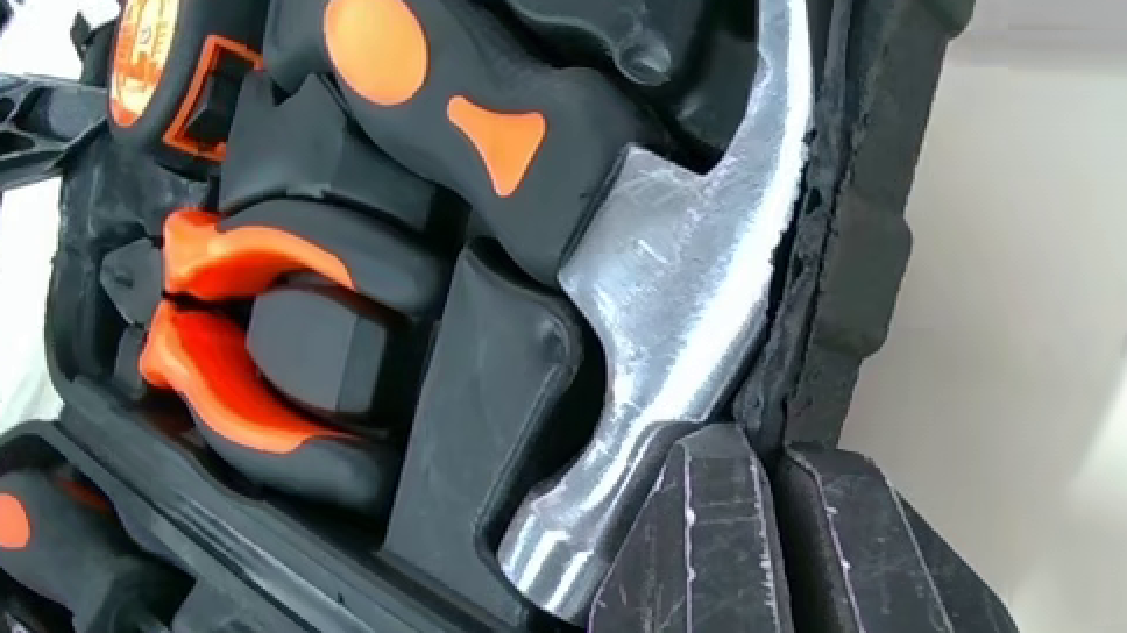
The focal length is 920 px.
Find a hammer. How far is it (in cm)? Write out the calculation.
Position in the image: (667, 326)
Edge pixels: (517, 585), (805, 17)
Apparent size = sqrt((805 - 517)^2 + (585 - 17)^2) = 637 px
Actual size ≈ 7.9 cm
Depth = focal length * actual size / apparent size = 920 * 7.9 / 637 = 11.4 cm
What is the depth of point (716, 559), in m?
0.071
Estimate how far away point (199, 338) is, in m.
0.180
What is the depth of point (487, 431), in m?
0.129
